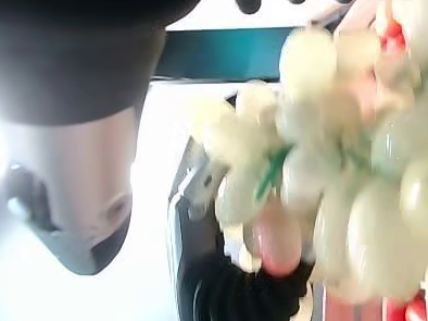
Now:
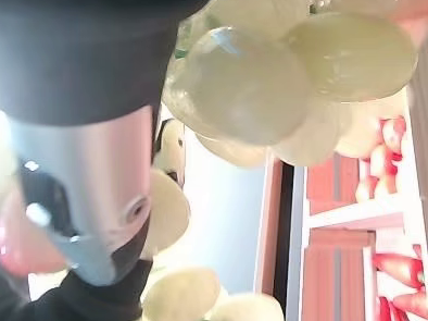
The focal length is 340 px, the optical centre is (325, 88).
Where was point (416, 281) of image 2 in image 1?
hidden
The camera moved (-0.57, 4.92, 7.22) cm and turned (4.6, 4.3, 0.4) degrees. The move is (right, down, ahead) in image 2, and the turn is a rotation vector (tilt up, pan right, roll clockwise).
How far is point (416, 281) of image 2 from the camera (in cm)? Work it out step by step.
Same point in image 1: hidden, so can't triangulate
Estimated depth ≈ 49.2 cm
